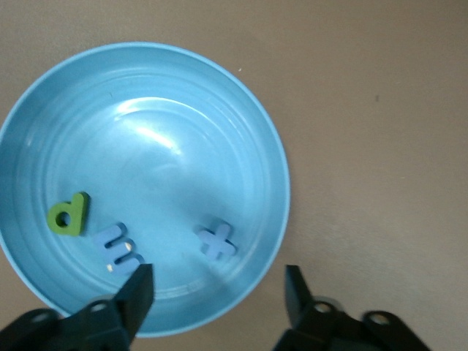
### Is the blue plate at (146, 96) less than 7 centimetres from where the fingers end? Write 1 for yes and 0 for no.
0

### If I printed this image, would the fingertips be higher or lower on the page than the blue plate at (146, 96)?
lower

